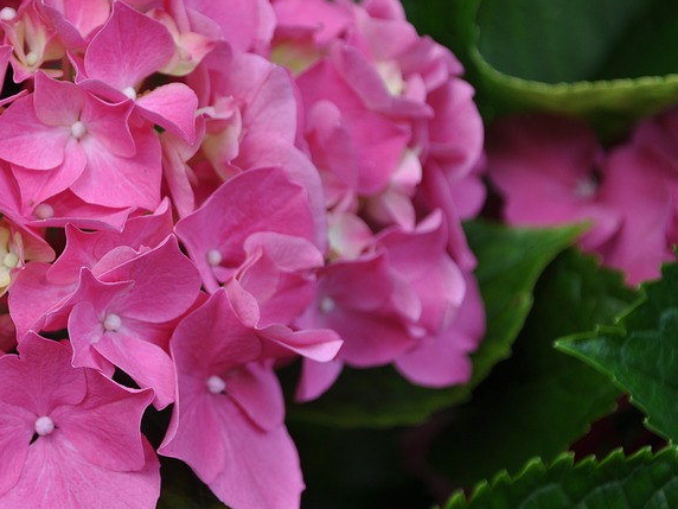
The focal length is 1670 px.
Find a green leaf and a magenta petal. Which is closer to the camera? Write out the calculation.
Green leaf: pixel (504, 324), depth ≈ 38.4 cm
Magenta petal: pixel (77, 507), depth ≈ 30.8 cm
Comparison: 30.8 < 38.4
Closer to the camera: magenta petal
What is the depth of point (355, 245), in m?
0.348
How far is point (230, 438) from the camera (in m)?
0.327
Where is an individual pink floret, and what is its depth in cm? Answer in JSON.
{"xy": [48, 453], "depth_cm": 31.2}
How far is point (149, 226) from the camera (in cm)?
30.9
